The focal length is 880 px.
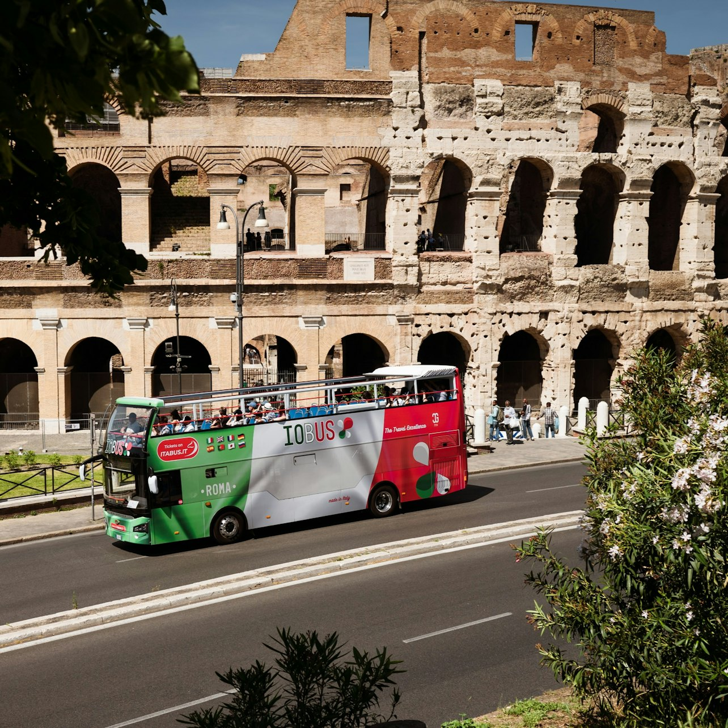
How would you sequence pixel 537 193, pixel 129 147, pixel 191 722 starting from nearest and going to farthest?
pixel 191 722 < pixel 129 147 < pixel 537 193

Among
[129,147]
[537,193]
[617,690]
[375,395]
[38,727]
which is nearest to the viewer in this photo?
[617,690]

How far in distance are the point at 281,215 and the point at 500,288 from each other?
67.1 feet

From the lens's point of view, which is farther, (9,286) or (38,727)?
(9,286)

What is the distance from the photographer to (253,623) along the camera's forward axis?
13.1 meters

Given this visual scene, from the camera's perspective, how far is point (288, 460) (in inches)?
739

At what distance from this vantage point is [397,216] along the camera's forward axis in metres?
31.9

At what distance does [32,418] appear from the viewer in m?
31.3

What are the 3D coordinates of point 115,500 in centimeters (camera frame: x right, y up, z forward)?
(-502, -276, 1781)

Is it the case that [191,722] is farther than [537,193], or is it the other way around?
[537,193]

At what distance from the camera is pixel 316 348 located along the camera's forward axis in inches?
1255

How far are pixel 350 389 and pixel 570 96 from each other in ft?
48.5

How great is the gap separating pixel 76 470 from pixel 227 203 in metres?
11.2

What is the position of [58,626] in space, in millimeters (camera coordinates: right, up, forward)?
(-4542, -3902, 13102)

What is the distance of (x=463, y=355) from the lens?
3622 cm

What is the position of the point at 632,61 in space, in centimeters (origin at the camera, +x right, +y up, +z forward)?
(1039, 1171, 3416)

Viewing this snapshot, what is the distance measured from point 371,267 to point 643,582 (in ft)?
84.2

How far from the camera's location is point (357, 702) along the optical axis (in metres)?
6.04

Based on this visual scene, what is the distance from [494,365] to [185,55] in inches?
1205

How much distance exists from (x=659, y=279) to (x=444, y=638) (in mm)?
26241

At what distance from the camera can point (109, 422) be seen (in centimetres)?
1822

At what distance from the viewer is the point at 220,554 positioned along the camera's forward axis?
1733 cm

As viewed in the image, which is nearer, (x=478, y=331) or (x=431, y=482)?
(x=431, y=482)
